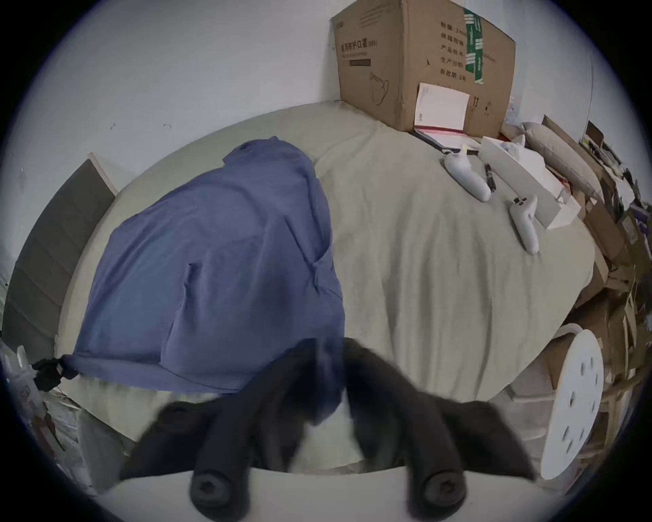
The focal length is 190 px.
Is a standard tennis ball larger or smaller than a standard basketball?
A standard tennis ball is smaller than a standard basketball.
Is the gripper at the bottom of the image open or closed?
The gripper appears to be closed, with its fingertips together on the blue fabric.
Depth ordering question: the surface at (439, 357) in front of the blue shirt near (211, 267) relative to the camera?
yes
How far is the surface at (470, 139) from me, looking through this camera?
around 41.4 centimetres
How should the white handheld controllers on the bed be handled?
They should be grasped gently by their handles and kept from falling, as they may contain delicate electronics.
Calculate the distance from the blue shirt near (211, 267) to the green-sheeted bed near (423, 265).
around 25.2 centimetres
Along the viewing direction, how far away is the green-sheeted bed near (423, 265)?
around 20.8 centimetres
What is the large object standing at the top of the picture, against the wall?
A brown cardboard box
